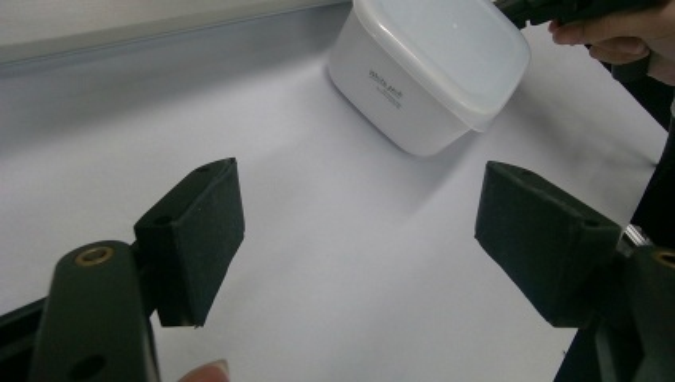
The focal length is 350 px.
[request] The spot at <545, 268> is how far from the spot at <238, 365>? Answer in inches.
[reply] 5.2 in
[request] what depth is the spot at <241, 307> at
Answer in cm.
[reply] 16.3 cm
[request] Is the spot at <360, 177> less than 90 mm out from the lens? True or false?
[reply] false
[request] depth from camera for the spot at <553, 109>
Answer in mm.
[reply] 369 mm
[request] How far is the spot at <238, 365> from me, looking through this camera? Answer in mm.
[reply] 153 mm
